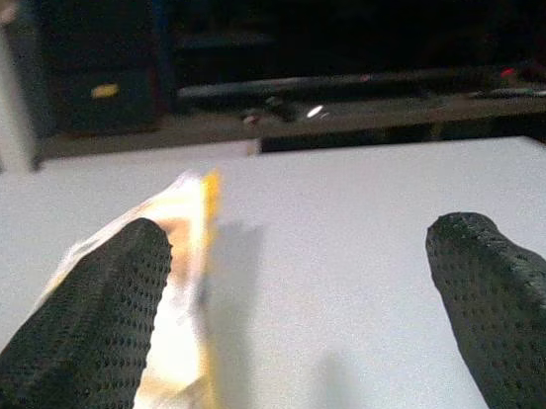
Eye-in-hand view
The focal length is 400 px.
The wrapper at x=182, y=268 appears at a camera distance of 21cm.
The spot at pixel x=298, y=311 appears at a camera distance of 26cm.
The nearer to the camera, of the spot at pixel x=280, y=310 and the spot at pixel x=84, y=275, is the spot at pixel x=84, y=275.
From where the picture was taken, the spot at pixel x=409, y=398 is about 20cm away.
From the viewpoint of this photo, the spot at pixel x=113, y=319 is 7cm away.
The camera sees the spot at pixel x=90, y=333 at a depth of 6cm.
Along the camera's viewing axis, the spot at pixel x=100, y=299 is 7cm out.
